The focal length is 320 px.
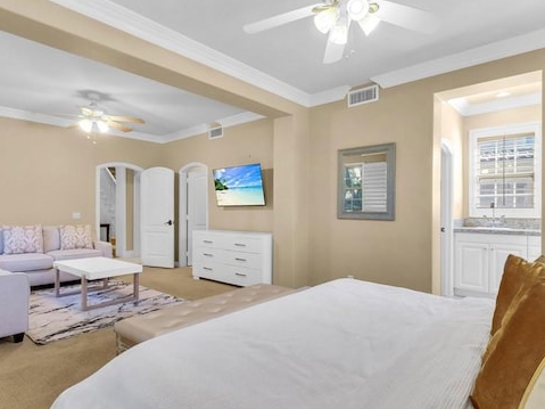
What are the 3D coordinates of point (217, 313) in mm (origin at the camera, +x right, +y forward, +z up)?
(-390, 2363, -784)

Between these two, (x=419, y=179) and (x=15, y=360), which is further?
(x=419, y=179)

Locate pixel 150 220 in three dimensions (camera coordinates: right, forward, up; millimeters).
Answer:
(-2452, 6586, -313)

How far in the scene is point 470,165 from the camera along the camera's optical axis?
461cm

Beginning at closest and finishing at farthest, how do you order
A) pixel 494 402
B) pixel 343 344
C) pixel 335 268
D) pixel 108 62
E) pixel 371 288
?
pixel 494 402
pixel 343 344
pixel 371 288
pixel 108 62
pixel 335 268

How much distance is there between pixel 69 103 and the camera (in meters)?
4.83

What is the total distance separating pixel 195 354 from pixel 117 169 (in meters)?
7.30

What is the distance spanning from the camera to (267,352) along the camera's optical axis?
125cm

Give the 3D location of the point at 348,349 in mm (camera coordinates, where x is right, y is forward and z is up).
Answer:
(300, 1274, -563)

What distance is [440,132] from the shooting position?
3686 mm

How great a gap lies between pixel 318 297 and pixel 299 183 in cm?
263

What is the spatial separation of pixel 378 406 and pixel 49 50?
156 inches

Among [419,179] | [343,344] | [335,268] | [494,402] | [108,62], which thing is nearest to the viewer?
[494,402]

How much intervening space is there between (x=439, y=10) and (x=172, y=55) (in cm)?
230

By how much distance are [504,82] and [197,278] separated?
4.88m

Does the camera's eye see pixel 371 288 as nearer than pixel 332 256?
Yes

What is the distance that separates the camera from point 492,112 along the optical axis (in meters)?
4.40

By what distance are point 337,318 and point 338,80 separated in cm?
314

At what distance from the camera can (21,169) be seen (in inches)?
210

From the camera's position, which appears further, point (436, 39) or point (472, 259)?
point (472, 259)

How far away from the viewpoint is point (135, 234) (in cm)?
781

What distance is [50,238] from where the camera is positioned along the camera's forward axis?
534cm

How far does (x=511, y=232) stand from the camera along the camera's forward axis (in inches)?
148
